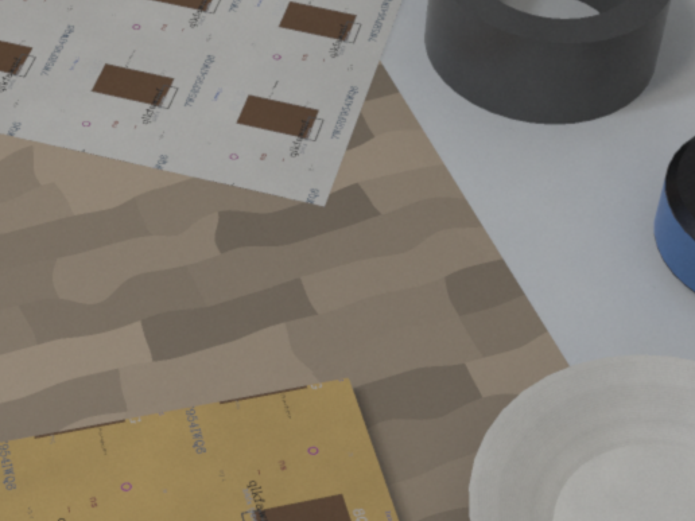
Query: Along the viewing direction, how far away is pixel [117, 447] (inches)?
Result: 27.1 inches
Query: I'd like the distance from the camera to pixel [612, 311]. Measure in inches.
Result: 29.9 inches
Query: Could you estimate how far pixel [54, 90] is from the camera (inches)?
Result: 32.6 inches
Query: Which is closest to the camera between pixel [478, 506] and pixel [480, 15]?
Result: pixel [478, 506]
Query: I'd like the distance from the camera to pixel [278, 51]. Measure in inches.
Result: 33.6 inches
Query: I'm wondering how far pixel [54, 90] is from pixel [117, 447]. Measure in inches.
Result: 8.1 inches
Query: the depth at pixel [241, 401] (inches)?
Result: 27.8 inches
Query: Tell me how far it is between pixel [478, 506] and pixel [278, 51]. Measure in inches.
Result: 10.6 inches
